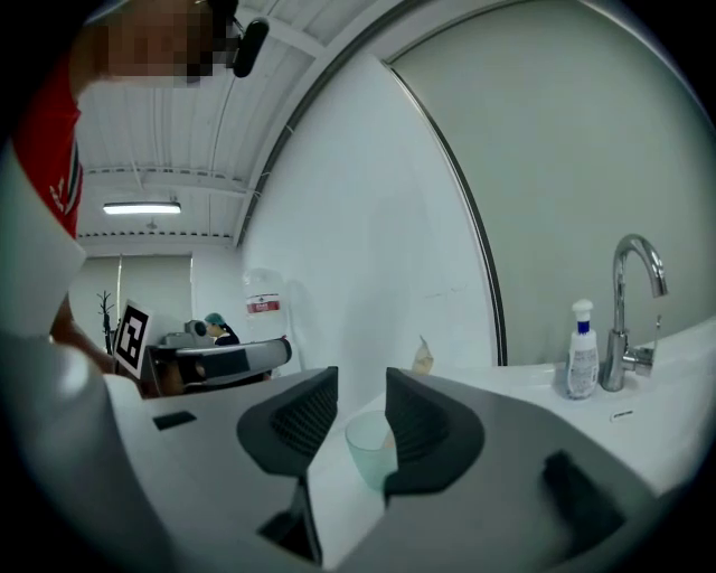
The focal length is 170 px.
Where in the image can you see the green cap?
(366, 444)

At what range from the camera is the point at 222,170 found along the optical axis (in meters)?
1.534

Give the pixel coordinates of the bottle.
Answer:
[581, 349]

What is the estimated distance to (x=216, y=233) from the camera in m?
2.795

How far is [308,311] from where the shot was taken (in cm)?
94.0

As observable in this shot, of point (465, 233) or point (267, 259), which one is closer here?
point (465, 233)

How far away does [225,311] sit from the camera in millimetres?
2817

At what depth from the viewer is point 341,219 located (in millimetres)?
702

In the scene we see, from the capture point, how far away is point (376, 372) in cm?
57.7

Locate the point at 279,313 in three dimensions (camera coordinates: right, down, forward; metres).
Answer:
(-0.499, 0.177, 0.987)

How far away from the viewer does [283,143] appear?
1.355 m

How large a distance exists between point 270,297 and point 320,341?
1.377 feet

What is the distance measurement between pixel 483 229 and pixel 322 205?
724mm

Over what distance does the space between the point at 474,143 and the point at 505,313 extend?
59.9 cm

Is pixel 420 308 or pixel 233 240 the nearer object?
pixel 420 308

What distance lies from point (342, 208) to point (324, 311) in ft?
1.593

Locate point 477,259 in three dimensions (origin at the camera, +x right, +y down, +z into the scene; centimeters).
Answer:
(27.8, -6.3, 35.0)

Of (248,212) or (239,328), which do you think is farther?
(239,328)

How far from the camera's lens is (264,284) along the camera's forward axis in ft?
3.173
